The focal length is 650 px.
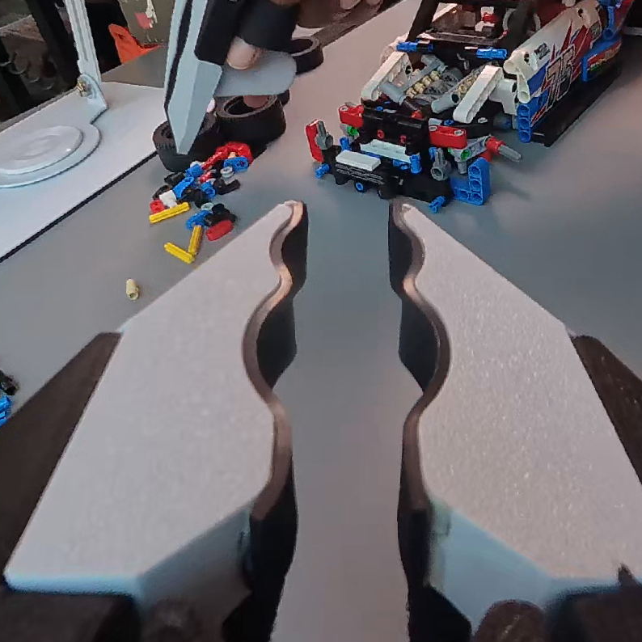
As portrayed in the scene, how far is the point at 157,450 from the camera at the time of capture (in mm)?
79

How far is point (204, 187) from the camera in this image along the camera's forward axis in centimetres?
38.4

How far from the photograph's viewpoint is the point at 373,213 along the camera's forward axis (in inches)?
13.44

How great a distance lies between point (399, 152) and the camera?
13.39 inches

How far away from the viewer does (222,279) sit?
108 mm

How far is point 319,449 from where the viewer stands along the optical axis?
24.1 cm

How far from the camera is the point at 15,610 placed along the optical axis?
0.212ft

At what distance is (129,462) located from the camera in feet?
0.256

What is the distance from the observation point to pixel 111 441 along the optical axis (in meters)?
0.081
